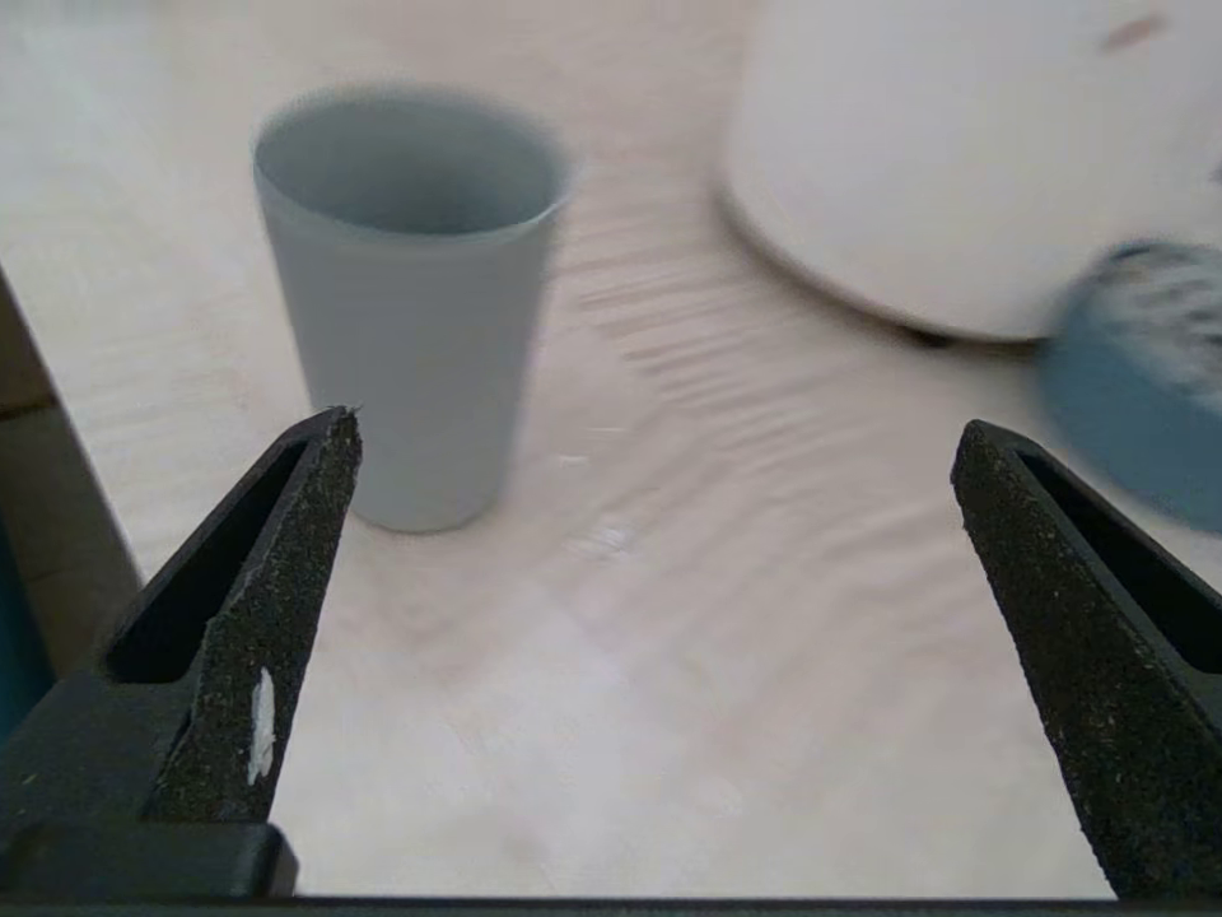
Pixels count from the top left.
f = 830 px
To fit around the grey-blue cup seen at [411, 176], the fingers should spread 2.7 in.
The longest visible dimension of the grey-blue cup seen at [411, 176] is 5.1 in.
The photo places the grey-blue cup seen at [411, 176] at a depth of 9.5 in.
